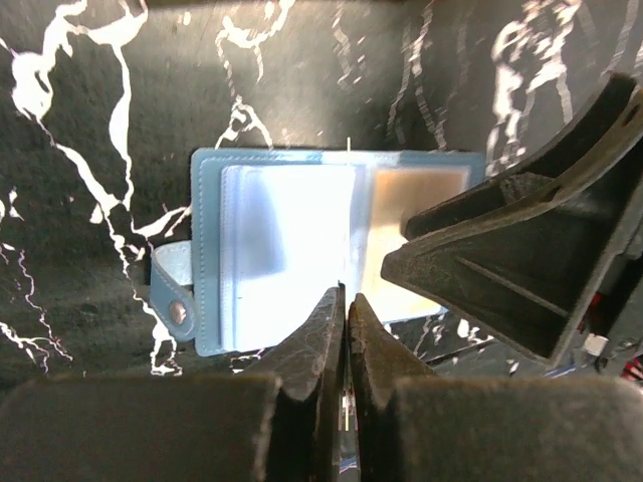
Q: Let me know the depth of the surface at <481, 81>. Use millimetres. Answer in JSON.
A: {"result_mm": 228}
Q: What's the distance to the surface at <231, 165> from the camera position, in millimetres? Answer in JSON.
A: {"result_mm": 188}
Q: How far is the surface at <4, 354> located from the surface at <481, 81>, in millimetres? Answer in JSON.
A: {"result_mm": 256}
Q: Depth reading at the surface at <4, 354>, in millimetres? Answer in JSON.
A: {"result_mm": 184}
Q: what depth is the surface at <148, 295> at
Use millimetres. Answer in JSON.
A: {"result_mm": 199}
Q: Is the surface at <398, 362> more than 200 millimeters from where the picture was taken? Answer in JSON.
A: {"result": false}
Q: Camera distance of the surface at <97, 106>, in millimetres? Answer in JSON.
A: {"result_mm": 164}
